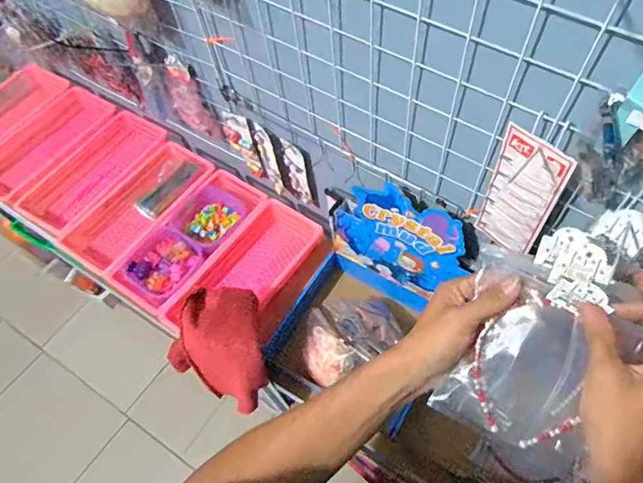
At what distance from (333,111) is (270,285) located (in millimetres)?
341

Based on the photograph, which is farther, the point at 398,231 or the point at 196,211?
the point at 196,211

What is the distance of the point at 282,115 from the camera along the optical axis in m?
0.765

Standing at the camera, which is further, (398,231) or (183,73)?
(183,73)

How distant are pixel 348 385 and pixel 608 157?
0.330 metres

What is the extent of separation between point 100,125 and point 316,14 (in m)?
0.701

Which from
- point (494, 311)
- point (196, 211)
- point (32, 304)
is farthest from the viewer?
point (32, 304)

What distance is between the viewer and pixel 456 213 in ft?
2.220

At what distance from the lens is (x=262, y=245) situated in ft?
3.068

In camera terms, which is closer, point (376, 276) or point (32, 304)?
point (376, 276)

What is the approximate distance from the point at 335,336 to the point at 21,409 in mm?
1327

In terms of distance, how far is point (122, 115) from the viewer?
3.594 feet

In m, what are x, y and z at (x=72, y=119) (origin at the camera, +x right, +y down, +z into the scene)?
(-0.571, -0.284, 1.155)

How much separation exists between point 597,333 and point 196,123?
762mm

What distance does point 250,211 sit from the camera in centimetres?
92.5

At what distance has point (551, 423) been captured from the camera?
41.8 centimetres

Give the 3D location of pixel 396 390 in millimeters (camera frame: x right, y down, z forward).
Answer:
(72, 142, 441)

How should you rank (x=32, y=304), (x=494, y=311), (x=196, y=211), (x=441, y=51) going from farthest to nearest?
(x=32, y=304), (x=196, y=211), (x=441, y=51), (x=494, y=311)

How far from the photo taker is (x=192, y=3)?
674 mm

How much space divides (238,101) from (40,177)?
0.482 m

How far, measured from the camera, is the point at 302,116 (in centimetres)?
73.7

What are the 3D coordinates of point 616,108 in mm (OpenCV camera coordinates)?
(259, -117, 383)

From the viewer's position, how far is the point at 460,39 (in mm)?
462
